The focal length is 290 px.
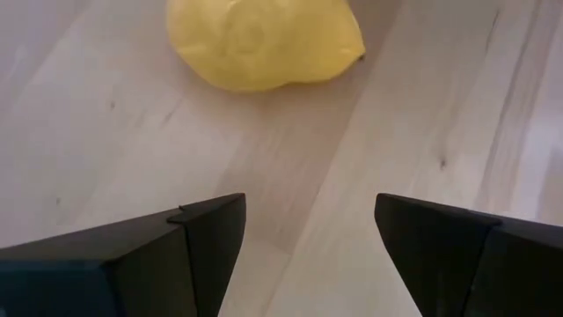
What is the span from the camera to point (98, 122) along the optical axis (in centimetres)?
13.1

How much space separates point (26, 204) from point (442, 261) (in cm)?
15.6

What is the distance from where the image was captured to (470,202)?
7.36 inches

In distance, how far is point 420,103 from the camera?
0.190 m

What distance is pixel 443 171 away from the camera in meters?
0.185

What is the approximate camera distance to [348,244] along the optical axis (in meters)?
0.157

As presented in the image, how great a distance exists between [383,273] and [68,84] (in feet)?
0.614

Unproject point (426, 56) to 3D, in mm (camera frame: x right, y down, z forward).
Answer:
(100, -74, 199)

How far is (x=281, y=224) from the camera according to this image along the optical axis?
0.485ft

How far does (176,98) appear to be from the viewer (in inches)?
5.66

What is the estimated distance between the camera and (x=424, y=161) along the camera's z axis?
182 mm

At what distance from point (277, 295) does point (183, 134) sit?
93 mm

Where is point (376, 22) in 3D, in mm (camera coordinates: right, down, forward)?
(63, -95, 191)

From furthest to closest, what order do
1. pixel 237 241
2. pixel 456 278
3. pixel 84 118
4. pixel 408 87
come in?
1. pixel 408 87
2. pixel 84 118
3. pixel 237 241
4. pixel 456 278

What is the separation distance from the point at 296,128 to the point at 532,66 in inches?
8.66

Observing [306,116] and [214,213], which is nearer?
[214,213]

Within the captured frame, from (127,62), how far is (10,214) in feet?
0.271

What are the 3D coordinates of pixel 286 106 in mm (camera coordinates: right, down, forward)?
(1, -31, 161)

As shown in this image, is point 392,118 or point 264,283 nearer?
point 264,283

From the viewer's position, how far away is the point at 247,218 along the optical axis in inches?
5.64

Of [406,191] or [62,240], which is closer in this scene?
[62,240]

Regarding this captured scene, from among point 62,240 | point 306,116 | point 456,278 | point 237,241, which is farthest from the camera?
point 306,116

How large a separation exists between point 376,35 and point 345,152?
0.086 metres
